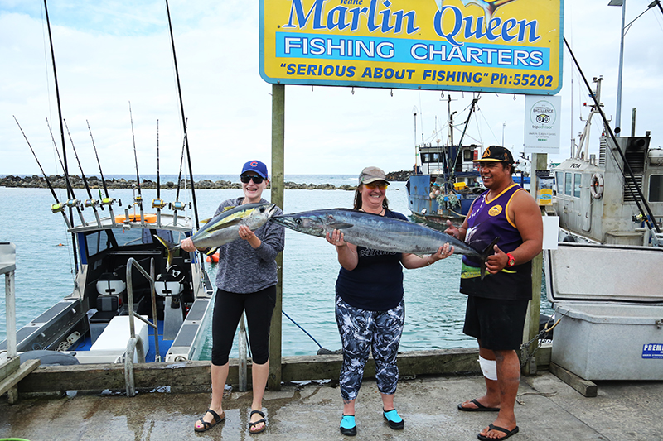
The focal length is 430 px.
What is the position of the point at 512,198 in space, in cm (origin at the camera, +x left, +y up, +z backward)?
(-121, 14, -289)

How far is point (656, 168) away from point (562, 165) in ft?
12.5

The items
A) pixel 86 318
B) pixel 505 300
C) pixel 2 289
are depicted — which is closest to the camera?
pixel 505 300

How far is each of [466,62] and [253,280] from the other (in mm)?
2524

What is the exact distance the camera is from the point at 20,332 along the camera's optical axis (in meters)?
5.31

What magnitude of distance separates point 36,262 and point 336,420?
20.7 meters

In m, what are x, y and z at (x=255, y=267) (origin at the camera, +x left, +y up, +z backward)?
(0.52, -0.33, -3.00)

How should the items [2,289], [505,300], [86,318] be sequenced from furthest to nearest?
1. [2,289]
2. [86,318]
3. [505,300]

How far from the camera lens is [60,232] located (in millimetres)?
29438

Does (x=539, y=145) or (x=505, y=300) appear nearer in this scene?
(x=505, y=300)

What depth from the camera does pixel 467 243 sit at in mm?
2992

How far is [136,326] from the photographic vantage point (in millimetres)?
5855

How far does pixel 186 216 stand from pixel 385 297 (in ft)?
17.8

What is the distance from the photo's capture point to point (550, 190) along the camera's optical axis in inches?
144

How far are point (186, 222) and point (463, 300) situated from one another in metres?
9.80

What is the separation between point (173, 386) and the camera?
141 inches

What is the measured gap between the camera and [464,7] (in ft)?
11.9

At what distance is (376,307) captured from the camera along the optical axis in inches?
114

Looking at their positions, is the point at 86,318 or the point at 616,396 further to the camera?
the point at 86,318

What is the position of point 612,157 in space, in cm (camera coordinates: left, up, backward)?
(-831, 187, -1284)

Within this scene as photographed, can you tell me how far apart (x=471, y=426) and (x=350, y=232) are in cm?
173

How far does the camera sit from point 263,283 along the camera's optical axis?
301 cm

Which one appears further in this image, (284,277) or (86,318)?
(284,277)
